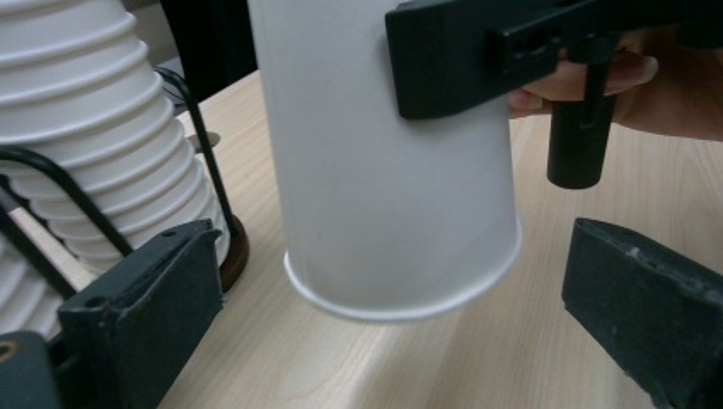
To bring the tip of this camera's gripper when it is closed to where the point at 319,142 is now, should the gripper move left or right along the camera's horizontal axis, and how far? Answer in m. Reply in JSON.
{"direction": "left", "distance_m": 0.020}

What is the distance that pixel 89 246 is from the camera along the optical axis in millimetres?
194

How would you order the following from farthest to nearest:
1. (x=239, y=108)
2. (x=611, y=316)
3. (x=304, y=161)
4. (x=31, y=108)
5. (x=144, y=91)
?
(x=239, y=108), (x=144, y=91), (x=31, y=108), (x=304, y=161), (x=611, y=316)

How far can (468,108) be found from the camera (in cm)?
8.0

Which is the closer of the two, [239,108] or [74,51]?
[74,51]

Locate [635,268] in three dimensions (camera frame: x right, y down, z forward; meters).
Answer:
(0.051, 0.012, 0.068)

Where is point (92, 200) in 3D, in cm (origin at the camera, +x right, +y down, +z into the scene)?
(-12.9, -0.2, 17.7)

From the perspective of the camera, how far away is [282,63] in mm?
88

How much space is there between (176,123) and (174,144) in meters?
0.015

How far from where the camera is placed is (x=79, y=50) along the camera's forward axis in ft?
0.494

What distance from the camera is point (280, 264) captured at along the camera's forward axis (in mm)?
259

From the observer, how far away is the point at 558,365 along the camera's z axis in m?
0.192

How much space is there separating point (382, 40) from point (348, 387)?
6.79 inches

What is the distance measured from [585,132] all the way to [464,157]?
0.095m

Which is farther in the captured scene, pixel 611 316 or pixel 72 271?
pixel 72 271

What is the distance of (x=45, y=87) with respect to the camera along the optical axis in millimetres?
147

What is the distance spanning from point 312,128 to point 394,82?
0.023 m

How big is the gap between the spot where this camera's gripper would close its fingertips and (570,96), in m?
0.091

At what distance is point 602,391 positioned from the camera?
7.11 inches

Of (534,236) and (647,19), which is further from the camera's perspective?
(534,236)

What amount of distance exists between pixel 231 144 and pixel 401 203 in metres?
0.342

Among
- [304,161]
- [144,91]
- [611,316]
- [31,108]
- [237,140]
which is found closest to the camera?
[611,316]

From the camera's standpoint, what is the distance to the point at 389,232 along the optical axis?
9.8cm

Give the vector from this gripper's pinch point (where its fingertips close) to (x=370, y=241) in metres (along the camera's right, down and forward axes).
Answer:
(-0.007, 0.002, -0.013)

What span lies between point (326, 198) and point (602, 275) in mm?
65

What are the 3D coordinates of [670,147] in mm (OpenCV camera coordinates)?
(272, -51, 323)

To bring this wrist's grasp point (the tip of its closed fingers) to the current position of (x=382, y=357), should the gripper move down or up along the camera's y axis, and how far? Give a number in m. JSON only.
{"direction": "down", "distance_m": 0.076}
